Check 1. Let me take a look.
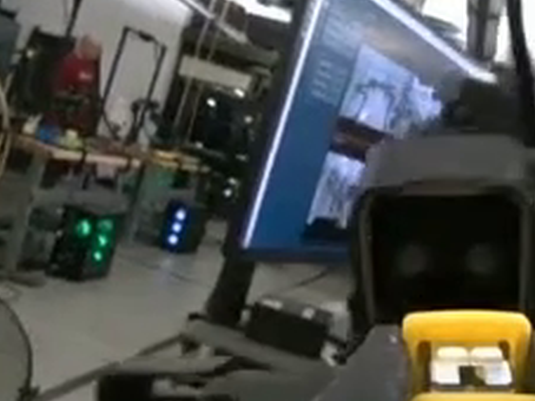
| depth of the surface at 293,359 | 105.8 cm |
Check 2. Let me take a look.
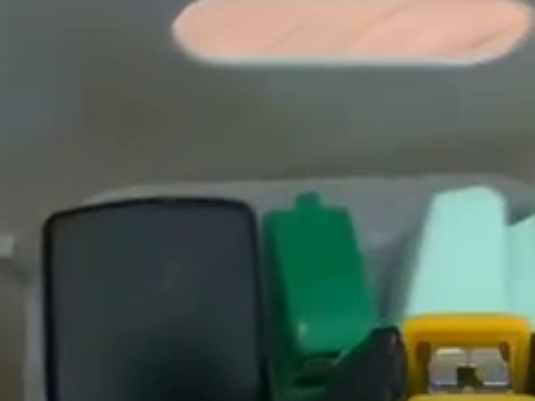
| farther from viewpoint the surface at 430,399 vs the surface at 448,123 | the surface at 448,123 |
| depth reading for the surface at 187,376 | 10.4 cm |
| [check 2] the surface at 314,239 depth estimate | 14.0 cm |
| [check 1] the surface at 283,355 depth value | 106.5 cm |
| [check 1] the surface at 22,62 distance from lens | 480.0 cm |
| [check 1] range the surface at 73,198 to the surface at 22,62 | 90.3 cm |
